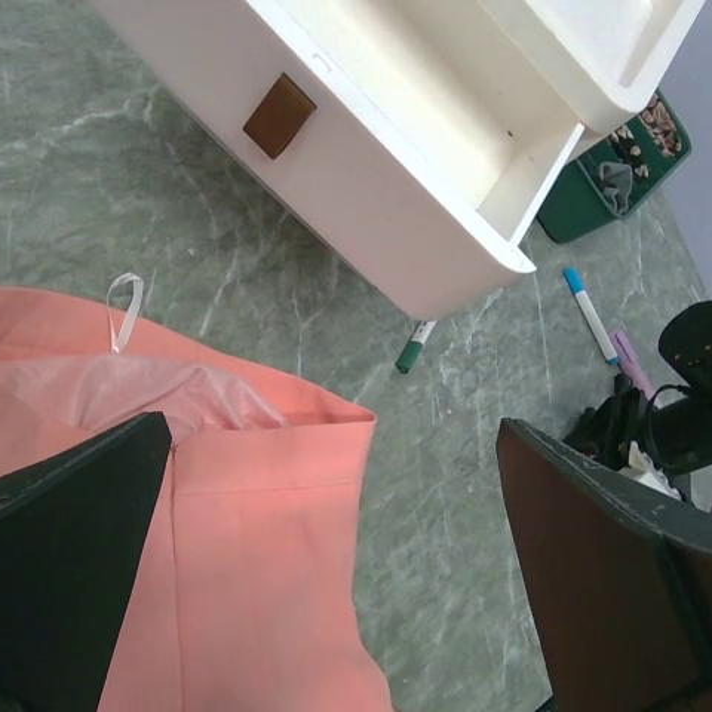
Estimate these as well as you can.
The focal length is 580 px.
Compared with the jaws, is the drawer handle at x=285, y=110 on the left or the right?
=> Left.
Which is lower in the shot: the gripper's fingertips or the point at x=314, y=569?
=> The point at x=314, y=569.
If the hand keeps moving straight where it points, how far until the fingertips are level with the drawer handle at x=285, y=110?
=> About 16.7 centimetres.
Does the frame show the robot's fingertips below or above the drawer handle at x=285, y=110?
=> Below.
